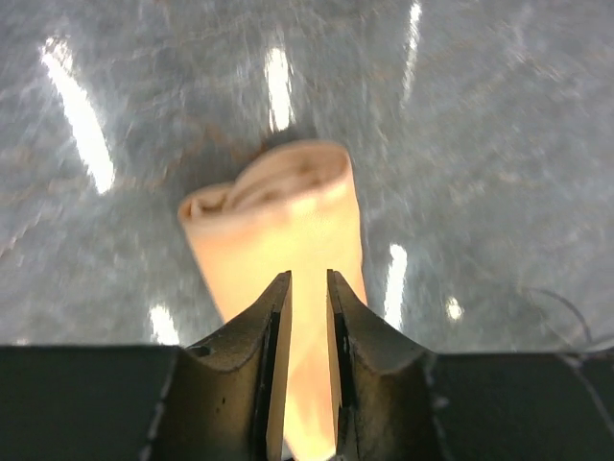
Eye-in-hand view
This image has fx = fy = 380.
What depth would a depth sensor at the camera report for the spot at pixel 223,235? It's 181mm away.
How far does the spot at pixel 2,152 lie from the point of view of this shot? Close to 147mm.
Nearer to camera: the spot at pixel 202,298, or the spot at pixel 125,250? the spot at pixel 125,250
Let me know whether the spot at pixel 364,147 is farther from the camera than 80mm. Yes.
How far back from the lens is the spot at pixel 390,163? Around 212mm.
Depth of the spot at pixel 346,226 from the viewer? Estimated at 208mm.
